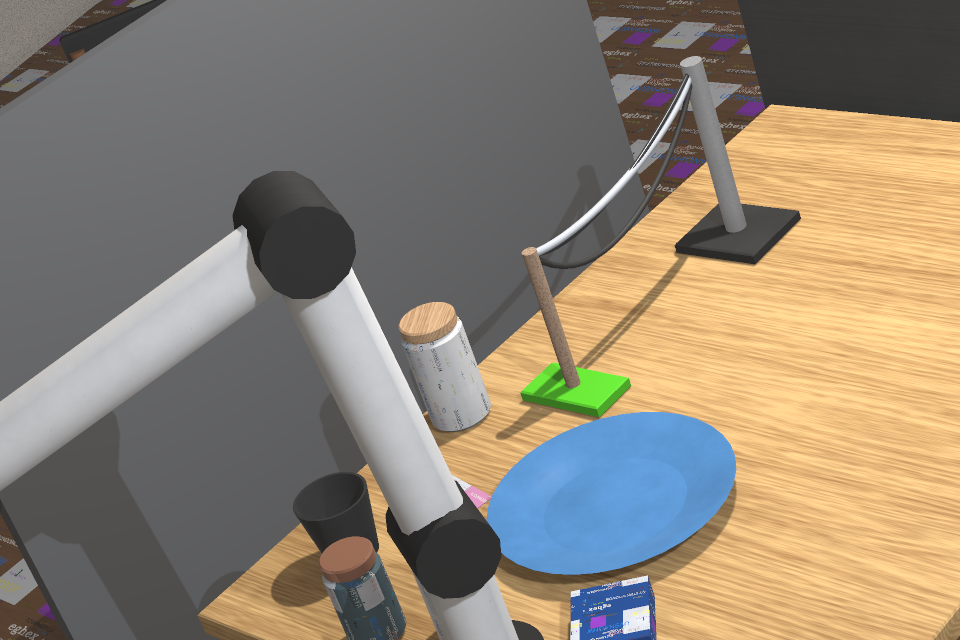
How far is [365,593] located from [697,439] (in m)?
0.401

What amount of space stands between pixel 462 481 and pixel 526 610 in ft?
0.845

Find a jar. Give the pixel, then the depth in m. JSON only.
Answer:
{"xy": [444, 367], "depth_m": 2.298}

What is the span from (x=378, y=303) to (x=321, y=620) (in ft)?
2.324

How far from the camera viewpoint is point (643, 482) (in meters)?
2.152

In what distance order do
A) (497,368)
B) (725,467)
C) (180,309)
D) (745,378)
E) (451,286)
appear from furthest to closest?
1. (451,286)
2. (497,368)
3. (745,378)
4. (725,467)
5. (180,309)

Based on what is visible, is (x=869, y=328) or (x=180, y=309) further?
(x=869, y=328)

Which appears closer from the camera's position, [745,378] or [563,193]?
[745,378]

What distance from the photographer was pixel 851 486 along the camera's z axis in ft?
6.719

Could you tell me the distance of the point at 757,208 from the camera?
8.350 feet

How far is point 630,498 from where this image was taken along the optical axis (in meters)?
2.135

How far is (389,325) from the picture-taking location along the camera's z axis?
2.770 meters

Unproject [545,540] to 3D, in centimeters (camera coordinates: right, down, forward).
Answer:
(6.8, 22.8, 211.5)

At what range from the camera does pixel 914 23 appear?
256.3cm

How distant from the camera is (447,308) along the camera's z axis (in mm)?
2308

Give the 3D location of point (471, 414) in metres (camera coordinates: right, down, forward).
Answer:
(-0.010, 0.108, 2.335)

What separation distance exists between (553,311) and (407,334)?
16.5 centimetres

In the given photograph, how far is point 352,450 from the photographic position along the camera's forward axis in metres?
2.755
